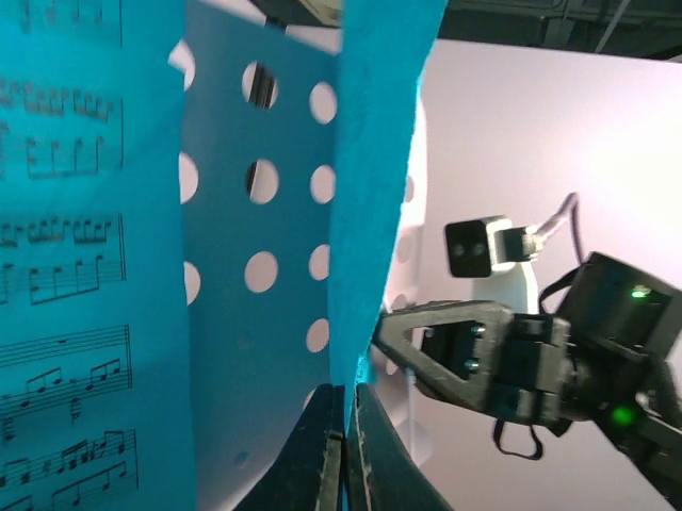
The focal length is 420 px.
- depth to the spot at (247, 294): 8 in
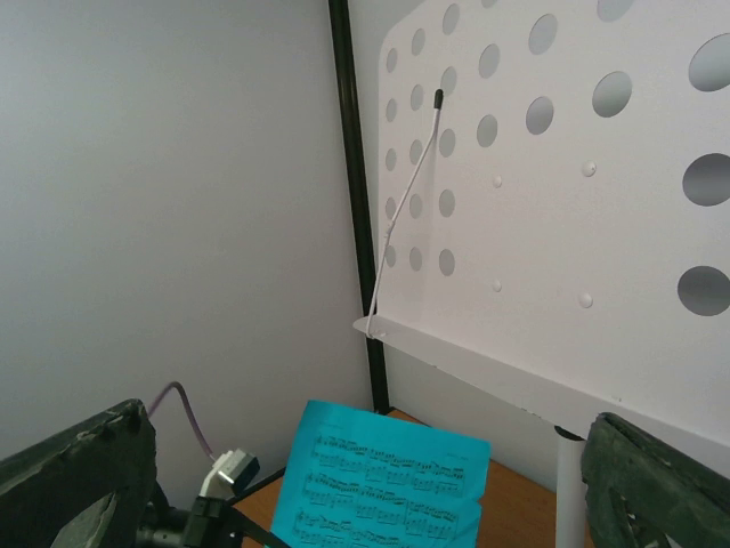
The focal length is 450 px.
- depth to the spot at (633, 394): 8 in
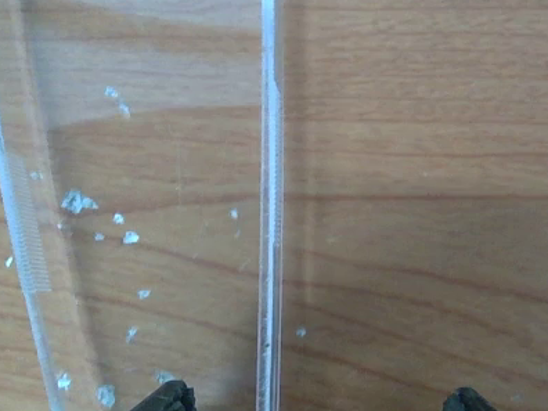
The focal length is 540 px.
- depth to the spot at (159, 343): 5 in
